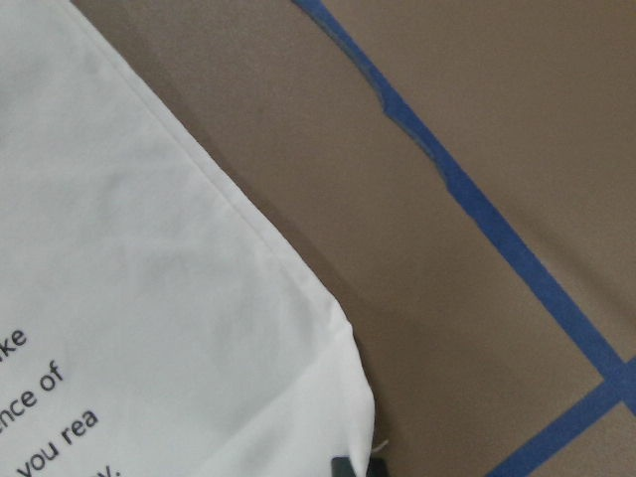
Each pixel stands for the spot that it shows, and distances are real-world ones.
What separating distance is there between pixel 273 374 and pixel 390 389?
4.6 centimetres

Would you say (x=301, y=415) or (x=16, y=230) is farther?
(x=16, y=230)

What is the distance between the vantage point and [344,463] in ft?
0.517

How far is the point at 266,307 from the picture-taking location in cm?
18.4

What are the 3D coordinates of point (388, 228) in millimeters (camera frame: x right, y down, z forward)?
(28, -4, 186)

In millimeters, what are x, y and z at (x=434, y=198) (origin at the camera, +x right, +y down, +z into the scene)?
(47, -16, 185)

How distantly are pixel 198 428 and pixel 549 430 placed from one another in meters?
0.137

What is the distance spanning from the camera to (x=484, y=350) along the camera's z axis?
181 mm

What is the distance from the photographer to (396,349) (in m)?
0.183

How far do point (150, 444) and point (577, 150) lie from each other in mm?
206

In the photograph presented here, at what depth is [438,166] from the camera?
18.6cm

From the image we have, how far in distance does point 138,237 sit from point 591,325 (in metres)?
0.184

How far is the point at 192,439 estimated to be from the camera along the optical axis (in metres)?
0.181

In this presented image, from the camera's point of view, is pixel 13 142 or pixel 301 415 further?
pixel 13 142

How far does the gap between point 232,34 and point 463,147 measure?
0.107m

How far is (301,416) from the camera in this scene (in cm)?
17.3

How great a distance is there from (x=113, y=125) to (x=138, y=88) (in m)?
0.019

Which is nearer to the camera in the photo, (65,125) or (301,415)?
(301,415)

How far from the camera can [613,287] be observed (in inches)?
7.04

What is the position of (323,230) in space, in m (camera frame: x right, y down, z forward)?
(0.002, -0.003, 0.187)

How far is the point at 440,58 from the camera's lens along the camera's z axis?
188mm
